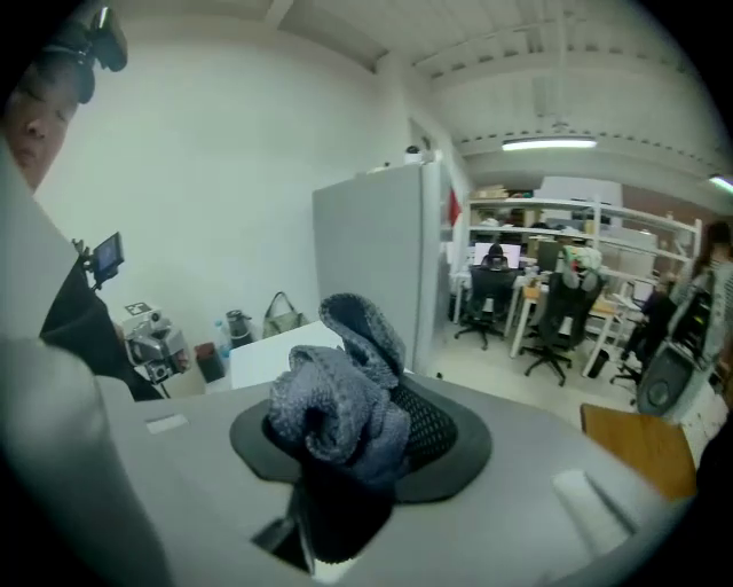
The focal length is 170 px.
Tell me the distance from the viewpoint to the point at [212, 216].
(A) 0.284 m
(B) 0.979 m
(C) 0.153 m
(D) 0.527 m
(D)
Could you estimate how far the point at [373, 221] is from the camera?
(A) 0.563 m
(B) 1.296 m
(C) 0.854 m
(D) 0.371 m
(A)
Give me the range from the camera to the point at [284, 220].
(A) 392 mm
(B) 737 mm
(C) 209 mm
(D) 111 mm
(B)
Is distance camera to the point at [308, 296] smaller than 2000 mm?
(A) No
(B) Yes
(B)
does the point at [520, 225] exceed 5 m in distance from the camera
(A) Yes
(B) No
(B)
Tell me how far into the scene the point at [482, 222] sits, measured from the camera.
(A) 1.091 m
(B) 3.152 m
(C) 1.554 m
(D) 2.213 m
(D)
